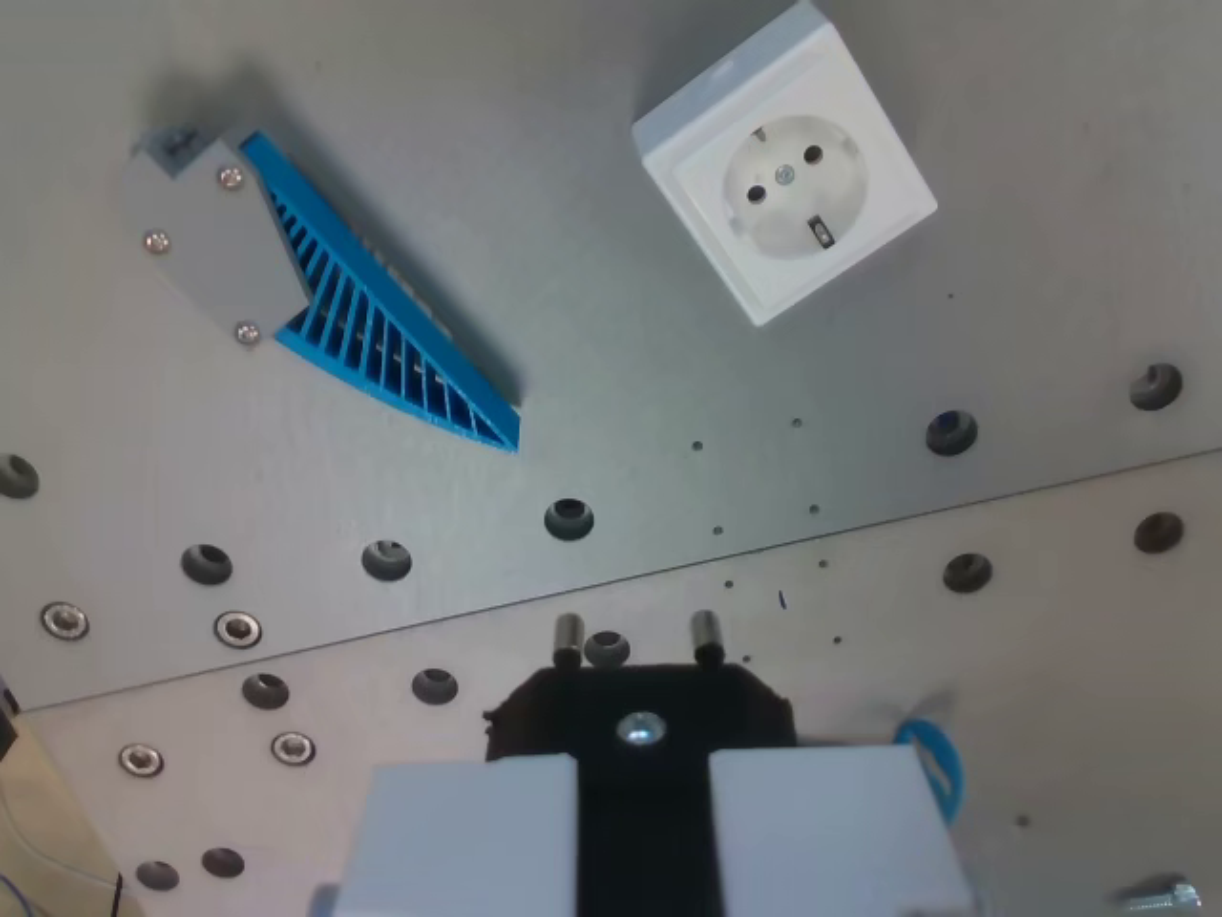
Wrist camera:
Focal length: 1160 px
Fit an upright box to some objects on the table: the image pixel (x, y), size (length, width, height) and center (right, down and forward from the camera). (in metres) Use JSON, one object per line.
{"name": "blue fin gripper finger", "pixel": [361, 327], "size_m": [0.118, 0.035, 0.034], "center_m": [-0.078, -0.045, 0.369]}

